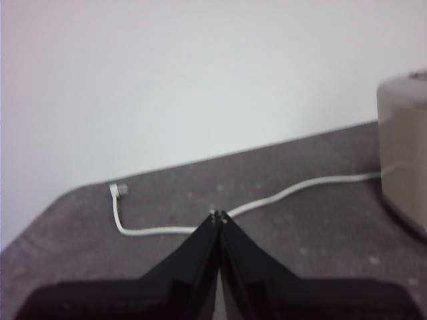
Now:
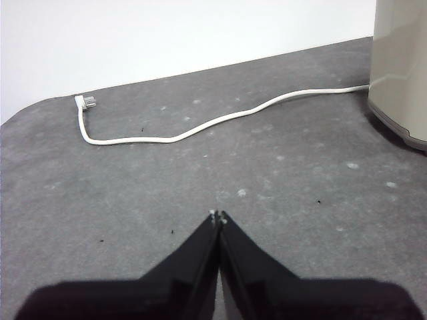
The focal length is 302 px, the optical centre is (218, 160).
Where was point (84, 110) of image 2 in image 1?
[118, 198]
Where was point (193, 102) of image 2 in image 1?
[217, 188]
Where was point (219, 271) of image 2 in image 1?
on the gripper
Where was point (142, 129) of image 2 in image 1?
[170, 218]
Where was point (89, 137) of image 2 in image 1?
[122, 227]
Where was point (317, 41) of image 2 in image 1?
[329, 126]
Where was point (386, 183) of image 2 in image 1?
[408, 279]
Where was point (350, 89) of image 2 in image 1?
[365, 176]
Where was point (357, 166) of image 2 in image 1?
[379, 261]
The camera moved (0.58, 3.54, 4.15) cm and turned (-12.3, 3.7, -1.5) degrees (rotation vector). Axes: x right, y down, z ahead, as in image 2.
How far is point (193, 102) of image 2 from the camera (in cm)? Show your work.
Match in image 1: (217, 188)
Lens distortion: small
Without the rotation = (217, 188) rotated by (12.3, -3.7, 1.5) degrees = (197, 123)
Disparity in y = 123 − 102 = 21 px
Pixels from centre = 123 − 160 = -37 px
Depth = (focal length × move down − pixels from centre × move ahead) / disparity = (302 × 3.54 − (-37) × 4.15) / 21 = (1069.08 − (-153.55)) / 21 = 1222.63 / 21 = 58.2 cm
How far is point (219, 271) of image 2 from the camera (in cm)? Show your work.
Match in image 1: it moves with the camera, so can't triangulate
Depth ≈ 11.9 cm
